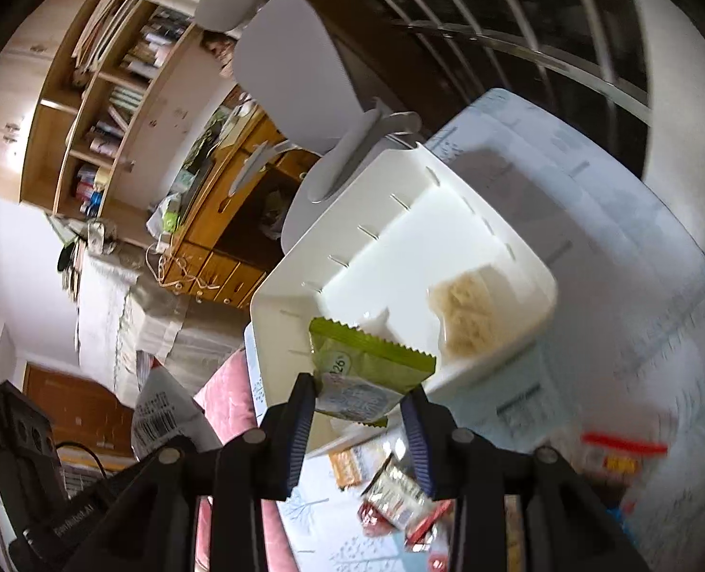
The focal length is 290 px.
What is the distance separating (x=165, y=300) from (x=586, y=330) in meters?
1.710

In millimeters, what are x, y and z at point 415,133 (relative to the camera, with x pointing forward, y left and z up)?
(715, -172, 423)

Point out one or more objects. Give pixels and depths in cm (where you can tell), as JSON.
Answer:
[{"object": "pale cracker pack", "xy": [465, 310], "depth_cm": 25.7}, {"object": "green packet", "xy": [366, 372]}]

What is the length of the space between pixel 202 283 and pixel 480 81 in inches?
57.79

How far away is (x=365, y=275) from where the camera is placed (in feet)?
1.352

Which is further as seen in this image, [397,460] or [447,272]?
[447,272]

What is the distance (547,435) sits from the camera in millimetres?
183

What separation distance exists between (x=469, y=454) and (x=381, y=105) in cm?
74.8

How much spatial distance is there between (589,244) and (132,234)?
183.7 cm

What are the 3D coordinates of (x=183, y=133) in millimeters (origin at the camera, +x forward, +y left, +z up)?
(1235, 916, 847)

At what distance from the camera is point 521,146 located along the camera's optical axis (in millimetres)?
291

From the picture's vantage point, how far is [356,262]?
433 mm

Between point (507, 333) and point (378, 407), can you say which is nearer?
point (378, 407)

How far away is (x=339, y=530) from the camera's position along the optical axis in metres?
0.311

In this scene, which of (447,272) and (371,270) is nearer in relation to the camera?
(447,272)

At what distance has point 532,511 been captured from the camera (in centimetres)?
4.7

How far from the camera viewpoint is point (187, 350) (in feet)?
5.202

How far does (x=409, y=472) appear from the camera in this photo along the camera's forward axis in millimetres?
241
